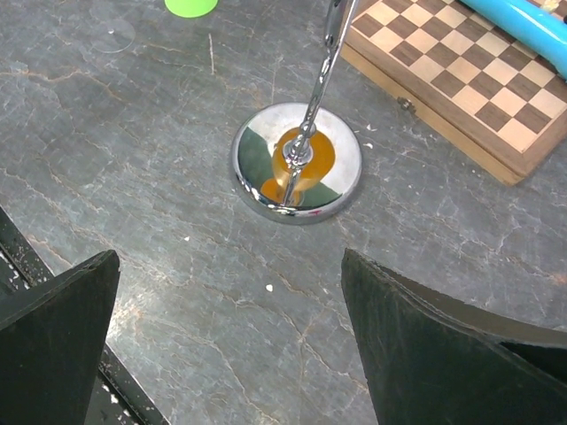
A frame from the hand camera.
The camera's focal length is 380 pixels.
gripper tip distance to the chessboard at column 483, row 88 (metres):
0.441
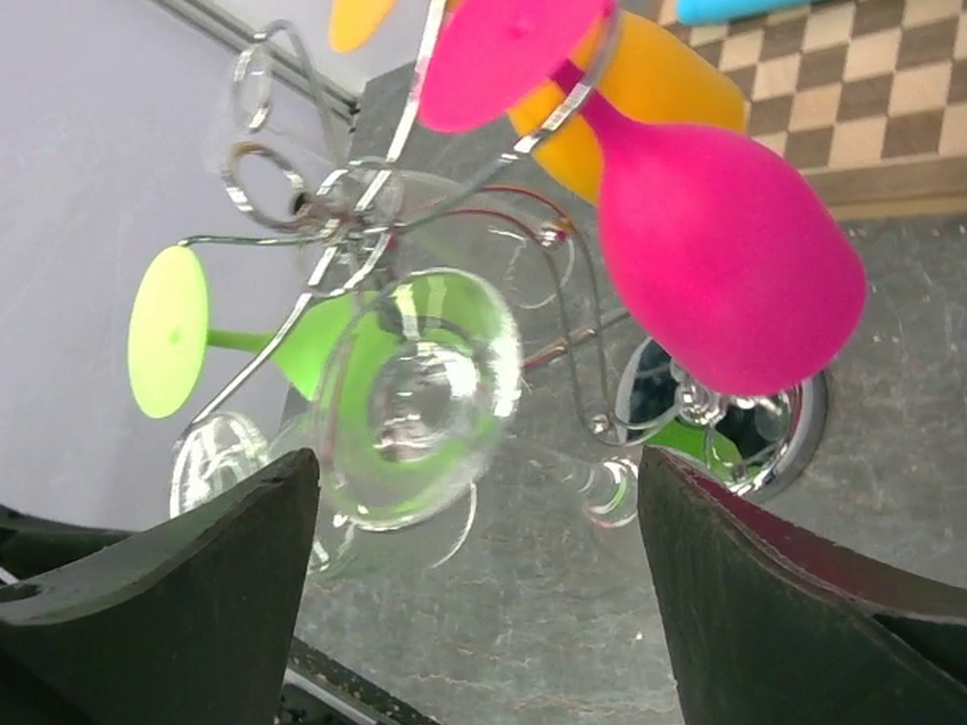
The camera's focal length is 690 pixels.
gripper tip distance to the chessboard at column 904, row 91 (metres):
0.424
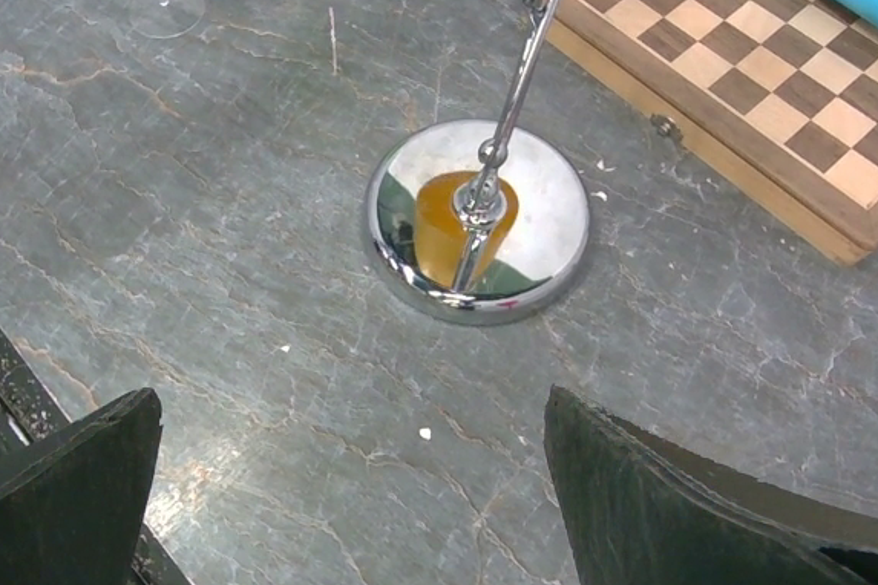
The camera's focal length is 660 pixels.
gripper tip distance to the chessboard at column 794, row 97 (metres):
0.448
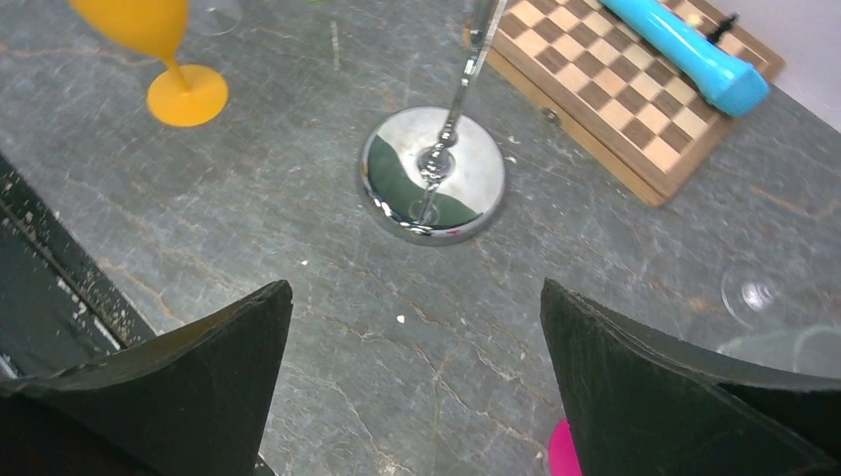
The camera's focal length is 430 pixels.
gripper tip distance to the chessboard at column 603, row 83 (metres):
0.423
